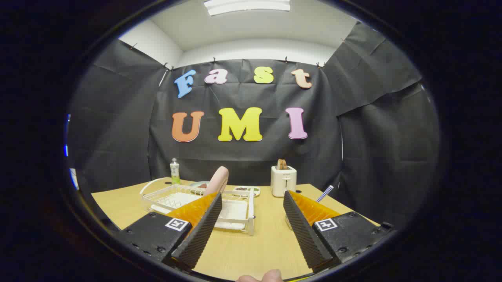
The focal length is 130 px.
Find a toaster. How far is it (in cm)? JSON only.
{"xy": [283, 180], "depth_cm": 59.9}
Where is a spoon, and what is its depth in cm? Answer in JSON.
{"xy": [325, 193], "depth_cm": 30.0}
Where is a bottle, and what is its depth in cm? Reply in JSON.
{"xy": [174, 171], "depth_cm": 63.8}
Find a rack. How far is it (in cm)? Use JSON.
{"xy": [239, 215], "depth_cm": 37.6}
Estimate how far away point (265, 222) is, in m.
0.336
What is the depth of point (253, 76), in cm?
101.8
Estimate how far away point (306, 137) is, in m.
0.963
